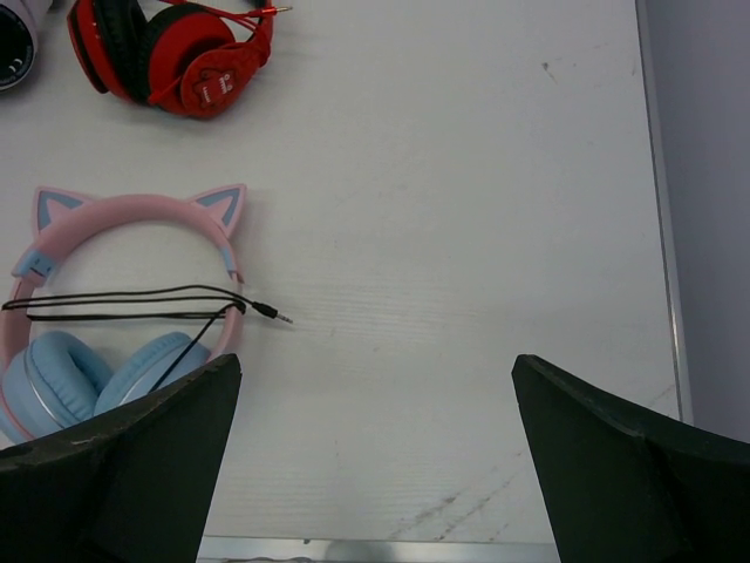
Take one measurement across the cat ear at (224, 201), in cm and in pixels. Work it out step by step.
Actual size: about 3.7 cm
Endpoints: (210, 216), (241, 184)
Apparent size = sqrt((241 - 210)^2 + (216 - 184)^2) = 45 px
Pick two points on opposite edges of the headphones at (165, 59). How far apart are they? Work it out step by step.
Actual size: about 14.6 cm
Endpoints: (79, 59), (267, 59)
Apparent size = 267 - 79 = 188 px
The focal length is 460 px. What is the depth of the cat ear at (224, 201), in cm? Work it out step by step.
Distance from the camera = focal length * actual size / apparent size = 460 * 3.7 / 45 = 37.8 cm
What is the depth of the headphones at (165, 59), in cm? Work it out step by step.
Distance from the camera = focal length * actual size / apparent size = 460 * 14.6 / 188 = 35.7 cm
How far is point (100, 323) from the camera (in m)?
0.37
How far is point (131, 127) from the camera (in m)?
0.41
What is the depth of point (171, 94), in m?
0.36
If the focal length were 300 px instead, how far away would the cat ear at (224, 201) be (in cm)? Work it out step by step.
Distance from the camera = focal length * actual size / apparent size = 300 * 3.7 / 45 = 24.7 cm
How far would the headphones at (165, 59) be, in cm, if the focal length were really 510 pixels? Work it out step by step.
Distance from the camera = focal length * actual size / apparent size = 510 * 14.6 / 188 = 39.6 cm
